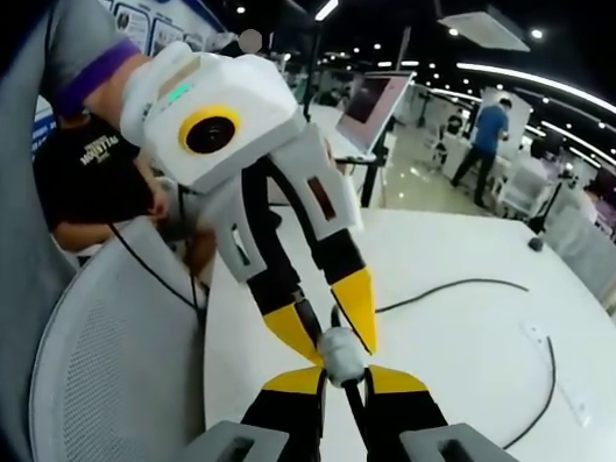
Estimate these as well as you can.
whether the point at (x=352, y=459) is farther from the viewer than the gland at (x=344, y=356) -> yep
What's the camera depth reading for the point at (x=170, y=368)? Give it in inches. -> approximately 9.0 in
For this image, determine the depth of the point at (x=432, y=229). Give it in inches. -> approximately 24.3 in
